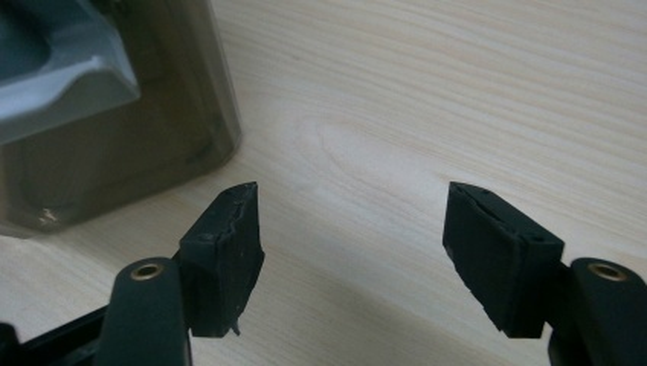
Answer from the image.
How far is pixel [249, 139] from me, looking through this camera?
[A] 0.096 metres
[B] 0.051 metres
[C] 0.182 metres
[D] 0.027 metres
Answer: C
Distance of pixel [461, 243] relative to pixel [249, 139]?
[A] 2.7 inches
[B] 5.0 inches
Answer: B
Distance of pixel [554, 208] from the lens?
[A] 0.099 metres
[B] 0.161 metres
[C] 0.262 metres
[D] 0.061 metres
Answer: B
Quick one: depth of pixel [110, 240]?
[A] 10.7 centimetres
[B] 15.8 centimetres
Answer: B
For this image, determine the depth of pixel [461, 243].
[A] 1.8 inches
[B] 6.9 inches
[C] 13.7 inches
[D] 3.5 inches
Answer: D
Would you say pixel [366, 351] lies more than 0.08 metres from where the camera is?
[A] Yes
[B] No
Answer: A
